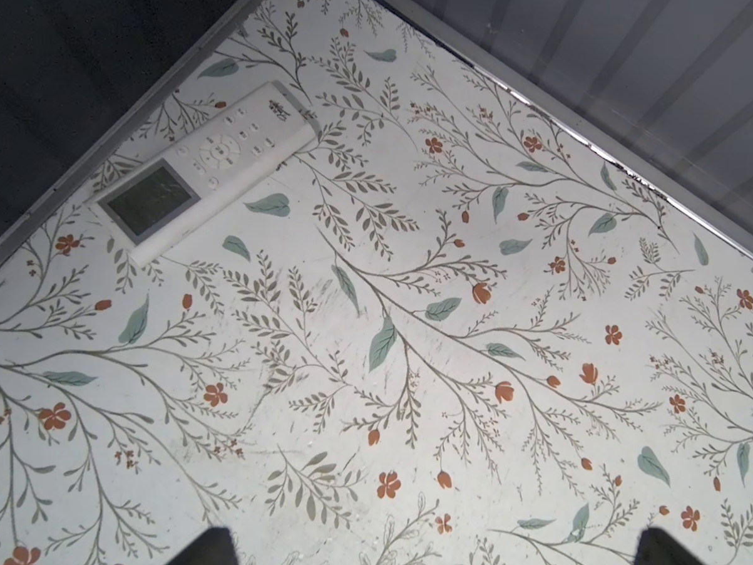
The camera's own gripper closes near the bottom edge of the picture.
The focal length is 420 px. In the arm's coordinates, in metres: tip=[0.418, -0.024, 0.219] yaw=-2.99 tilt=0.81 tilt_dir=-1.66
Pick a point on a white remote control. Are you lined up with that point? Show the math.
White remote control: at (180, 188)
Spot straight below the gripper: (362, 486)
Offset right in the picture ~ -0.135 m
Offset up in the picture ~ 0.182 m
Picture right, in the arm's axes = (cos(yaw), sin(yaw)) = (cos(-2.99), sin(-2.99)) = (-0.989, -0.151)
Picture up, in the arm's axes = (-sin(yaw), cos(yaw)) = (0.151, -0.989)
Move = offset right * picture right + offset up * picture up = -0.135 * (-0.989, -0.151) + 0.182 * (0.151, -0.989) = (0.161, -0.160) m
Goal = tip + move = (0.418, -0.024) + (0.161, -0.160) = (0.579, -0.184) m
Length of the move = sqrt(0.161**2 + (-0.160)**2) = 0.227 m
Lined up (within 0.02 m)? 0.227 >= 0.02, so no
